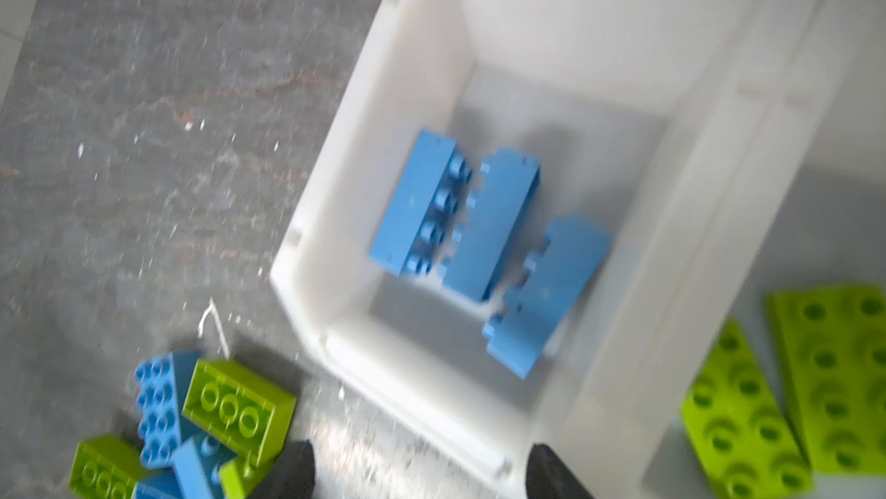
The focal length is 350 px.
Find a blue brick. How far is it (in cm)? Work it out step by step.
Location: (423, 205)
Edges: (393, 194), (450, 218)
Size in pixels = √((450 - 393)² + (218 - 194)²) = 62 px
Real size ≈ 3.0 cm
Distance from the camera = focal length × real size / size in pixels = 350 × 3.0 / 62 = 16.9 cm
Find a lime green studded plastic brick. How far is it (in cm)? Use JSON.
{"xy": [739, 431], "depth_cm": 13.4}
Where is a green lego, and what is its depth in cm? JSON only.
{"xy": [236, 405], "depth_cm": 20.4}
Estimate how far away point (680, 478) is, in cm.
14.9
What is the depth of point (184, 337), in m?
0.251
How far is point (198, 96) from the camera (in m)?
0.264
